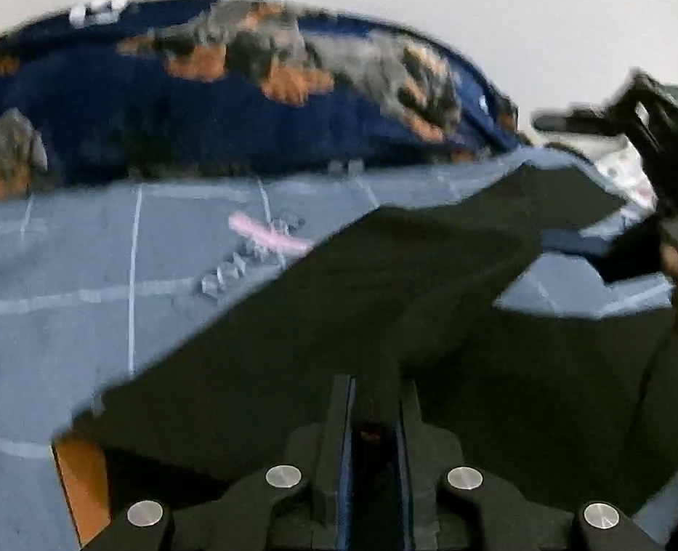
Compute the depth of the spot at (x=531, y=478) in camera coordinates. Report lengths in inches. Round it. 10 in from the camera.
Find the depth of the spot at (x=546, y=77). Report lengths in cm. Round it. Roughly 81 cm.
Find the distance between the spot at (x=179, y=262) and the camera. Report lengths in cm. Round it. Approximately 36 cm.
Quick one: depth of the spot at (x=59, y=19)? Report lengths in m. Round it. Around 0.40 m.
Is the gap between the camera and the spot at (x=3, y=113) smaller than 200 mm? nope
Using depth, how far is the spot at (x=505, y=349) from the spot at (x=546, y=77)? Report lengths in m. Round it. About 0.73 m.
